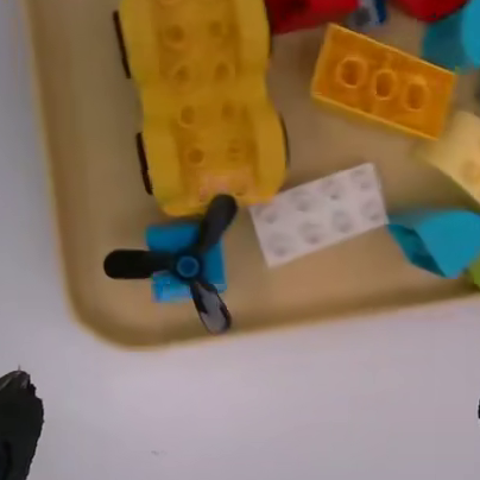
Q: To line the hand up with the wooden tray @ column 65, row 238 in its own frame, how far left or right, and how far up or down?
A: 3.4 in left; 0.8 in down.
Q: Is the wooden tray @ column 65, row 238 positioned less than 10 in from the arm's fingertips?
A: Yes.
